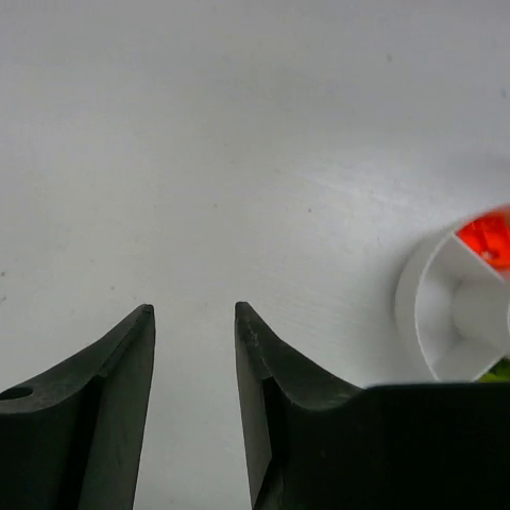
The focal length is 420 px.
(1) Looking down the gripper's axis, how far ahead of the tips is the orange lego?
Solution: That'd be 4.7in.
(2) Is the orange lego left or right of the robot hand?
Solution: Should be right.
